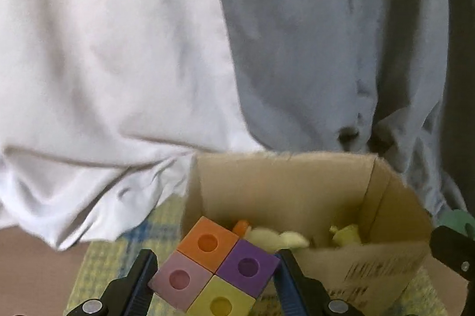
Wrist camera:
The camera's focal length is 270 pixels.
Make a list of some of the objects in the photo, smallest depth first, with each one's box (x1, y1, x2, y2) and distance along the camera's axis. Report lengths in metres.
- orange toy: [176, 217, 239, 273]; 0.111 m
- pale yellow toy: [243, 226, 310, 254]; 0.307 m
- pale yellow toy: [330, 224, 362, 247]; 0.328 m
- orange toy: [232, 219, 250, 238]; 0.348 m

